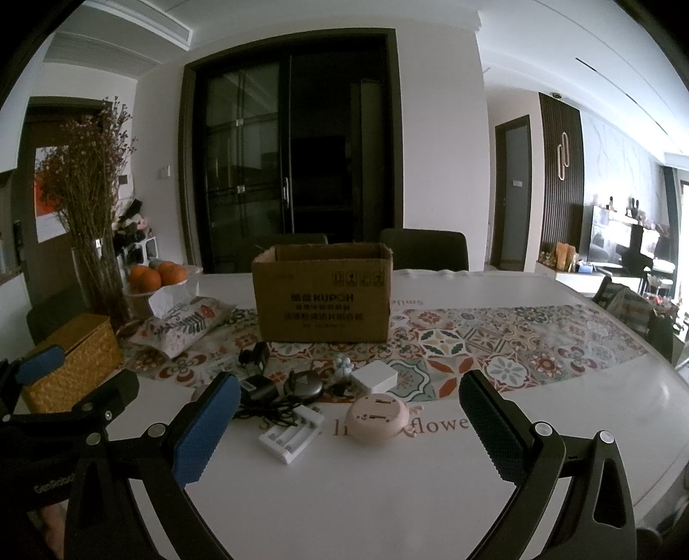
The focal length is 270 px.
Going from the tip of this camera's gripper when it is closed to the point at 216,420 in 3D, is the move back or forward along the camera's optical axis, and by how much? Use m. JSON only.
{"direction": "back", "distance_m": 0.047}

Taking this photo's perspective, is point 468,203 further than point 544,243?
No

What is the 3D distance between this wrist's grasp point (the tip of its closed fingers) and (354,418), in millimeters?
166

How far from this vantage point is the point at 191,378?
0.364 meters

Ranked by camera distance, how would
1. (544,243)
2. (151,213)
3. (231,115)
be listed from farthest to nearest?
(544,243)
(151,213)
(231,115)

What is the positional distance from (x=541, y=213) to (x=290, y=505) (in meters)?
3.106

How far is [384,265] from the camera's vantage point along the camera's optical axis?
397 millimetres

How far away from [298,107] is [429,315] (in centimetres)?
166.9

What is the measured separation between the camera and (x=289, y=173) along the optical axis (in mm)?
1591

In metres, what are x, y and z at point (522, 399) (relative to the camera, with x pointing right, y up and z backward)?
(0.249, -0.147, -0.298)

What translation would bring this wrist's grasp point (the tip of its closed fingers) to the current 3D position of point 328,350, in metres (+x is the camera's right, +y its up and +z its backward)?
(-0.034, -0.056, -0.316)

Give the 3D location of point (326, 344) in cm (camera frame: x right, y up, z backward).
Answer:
(-3.8, -8.4, -46.0)

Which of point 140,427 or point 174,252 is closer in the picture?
point 140,427

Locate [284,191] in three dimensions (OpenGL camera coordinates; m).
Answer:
(-0.419, 0.695, -1.629)

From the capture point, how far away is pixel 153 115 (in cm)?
128.0

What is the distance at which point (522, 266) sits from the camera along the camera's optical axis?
2.734m

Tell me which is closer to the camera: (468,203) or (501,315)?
(501,315)

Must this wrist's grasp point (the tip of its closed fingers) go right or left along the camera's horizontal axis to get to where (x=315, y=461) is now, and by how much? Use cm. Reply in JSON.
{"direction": "left", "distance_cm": 3.6}

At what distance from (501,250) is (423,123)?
268.9 cm

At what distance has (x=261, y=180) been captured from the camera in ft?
5.307

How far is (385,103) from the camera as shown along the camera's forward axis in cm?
146.4

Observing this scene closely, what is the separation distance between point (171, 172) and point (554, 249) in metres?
3.604

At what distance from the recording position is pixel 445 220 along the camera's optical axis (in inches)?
61.74

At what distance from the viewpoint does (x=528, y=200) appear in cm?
241.9

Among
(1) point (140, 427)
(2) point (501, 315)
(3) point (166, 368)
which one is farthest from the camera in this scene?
(2) point (501, 315)

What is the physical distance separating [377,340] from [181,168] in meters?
1.902

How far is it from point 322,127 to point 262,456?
1.822 metres
